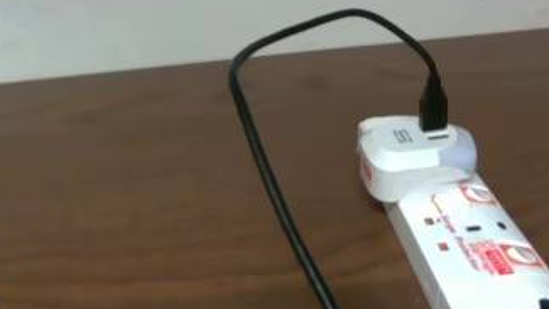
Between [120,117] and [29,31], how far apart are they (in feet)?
0.533

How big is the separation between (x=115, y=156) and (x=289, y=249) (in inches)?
7.42

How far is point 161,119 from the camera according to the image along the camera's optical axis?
1.675ft

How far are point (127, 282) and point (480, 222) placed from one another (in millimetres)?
216

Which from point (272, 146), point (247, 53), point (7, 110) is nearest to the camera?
point (272, 146)

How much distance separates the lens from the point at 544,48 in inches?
23.41

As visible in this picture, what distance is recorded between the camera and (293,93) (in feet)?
1.761

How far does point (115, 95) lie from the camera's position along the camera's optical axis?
0.559m

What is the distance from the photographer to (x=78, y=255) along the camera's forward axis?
36.1cm

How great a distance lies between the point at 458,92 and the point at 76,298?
0.379m

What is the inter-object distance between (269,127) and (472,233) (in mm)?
215

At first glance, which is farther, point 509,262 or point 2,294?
point 2,294

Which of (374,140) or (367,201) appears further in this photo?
(367,201)

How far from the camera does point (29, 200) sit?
0.416 meters

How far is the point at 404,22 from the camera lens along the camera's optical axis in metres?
0.618

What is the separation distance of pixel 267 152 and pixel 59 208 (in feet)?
0.548

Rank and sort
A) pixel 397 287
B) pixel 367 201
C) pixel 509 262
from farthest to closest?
pixel 367 201
pixel 397 287
pixel 509 262

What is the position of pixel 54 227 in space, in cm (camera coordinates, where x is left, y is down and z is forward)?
(15.7, 5.2, 38.6)

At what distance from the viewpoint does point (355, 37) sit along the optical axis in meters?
0.622

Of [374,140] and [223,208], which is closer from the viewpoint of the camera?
[374,140]

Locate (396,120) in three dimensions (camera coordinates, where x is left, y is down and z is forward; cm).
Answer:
(-7.9, -2.2, 36.1)

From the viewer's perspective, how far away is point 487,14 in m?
0.623

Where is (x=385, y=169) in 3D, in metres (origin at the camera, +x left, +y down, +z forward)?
(-0.068, 0.009, 0.339)
